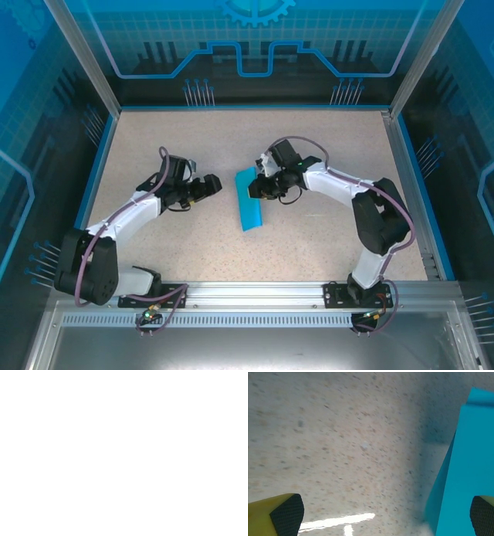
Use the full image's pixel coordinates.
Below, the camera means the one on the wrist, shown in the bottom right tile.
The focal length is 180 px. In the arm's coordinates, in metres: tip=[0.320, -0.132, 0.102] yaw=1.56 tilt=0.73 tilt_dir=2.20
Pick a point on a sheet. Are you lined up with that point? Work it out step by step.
Sheet: pixel (492, 459)
Spot straight below the gripper: (328, 468)
Error right in the picture ≈ 0.111 m
Error up in the picture ≈ 0.010 m
Picture right, in the arm's axes = (cos(yaw), sin(yaw)) = (cos(1.56), sin(1.56)) = (0.011, 1.000)
Picture up, in the arm's axes = (-sin(yaw), cos(yaw)) = (-1.000, 0.011)
Move = error right · picture right + error up · picture up = 0.111 · (0.011, 1.000) + 0.010 · (-1.000, 0.011) = (-0.009, 0.111) m
Target = tip + move = (0.320, -0.132) + (-0.009, 0.111) = (0.311, -0.021) m
Length of the move = √((-0.009)² + 0.111²) = 0.111 m
Lined up (within 0.02 m)? 0.111 ≥ 0.02, so no
